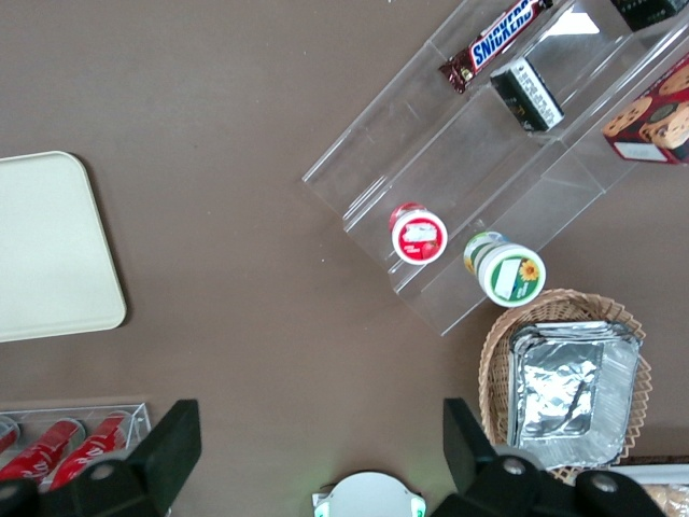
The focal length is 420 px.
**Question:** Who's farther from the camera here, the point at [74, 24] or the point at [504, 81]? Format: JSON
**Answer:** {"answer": "point at [74, 24]"}

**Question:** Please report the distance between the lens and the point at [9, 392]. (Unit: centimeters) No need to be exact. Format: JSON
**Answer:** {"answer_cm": 68}

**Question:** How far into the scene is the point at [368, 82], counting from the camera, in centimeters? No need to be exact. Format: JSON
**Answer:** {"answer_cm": 54}

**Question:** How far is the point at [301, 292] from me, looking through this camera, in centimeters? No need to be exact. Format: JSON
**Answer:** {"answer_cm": 62}

